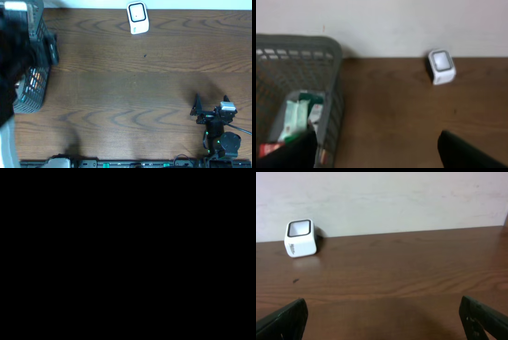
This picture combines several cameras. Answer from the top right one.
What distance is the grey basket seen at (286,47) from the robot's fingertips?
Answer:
41.5 centimetres
